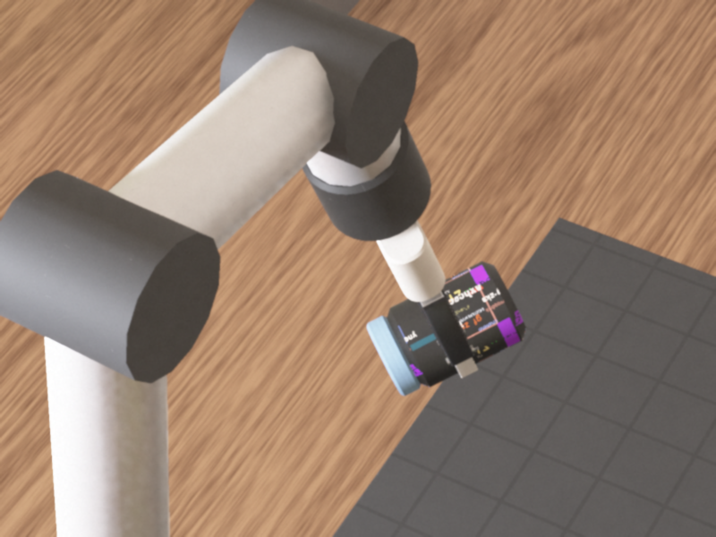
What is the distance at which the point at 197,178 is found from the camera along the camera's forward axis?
107.3 cm

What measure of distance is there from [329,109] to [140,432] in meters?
0.212

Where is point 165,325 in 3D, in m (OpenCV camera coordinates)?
(-0.091, 0.027, 1.024)

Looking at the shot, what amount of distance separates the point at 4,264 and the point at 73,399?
0.081 meters

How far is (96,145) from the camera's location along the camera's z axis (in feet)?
11.128

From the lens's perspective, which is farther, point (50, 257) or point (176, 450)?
point (176, 450)

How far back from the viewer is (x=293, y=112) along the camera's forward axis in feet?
3.753

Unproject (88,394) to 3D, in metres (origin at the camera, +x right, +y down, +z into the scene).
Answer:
(-0.131, 0.061, 1.054)

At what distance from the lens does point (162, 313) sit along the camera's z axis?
1.018 meters

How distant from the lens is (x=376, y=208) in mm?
1282

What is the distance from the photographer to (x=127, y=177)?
1.072 meters

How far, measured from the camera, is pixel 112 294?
0.996 m

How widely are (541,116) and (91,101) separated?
71.5 centimetres

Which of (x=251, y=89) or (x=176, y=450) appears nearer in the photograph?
(x=251, y=89)

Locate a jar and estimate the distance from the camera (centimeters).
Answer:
(474,314), 145.4 centimeters

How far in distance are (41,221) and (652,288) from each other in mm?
983

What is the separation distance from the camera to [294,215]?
3.275 m

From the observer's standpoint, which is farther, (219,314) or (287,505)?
(219,314)
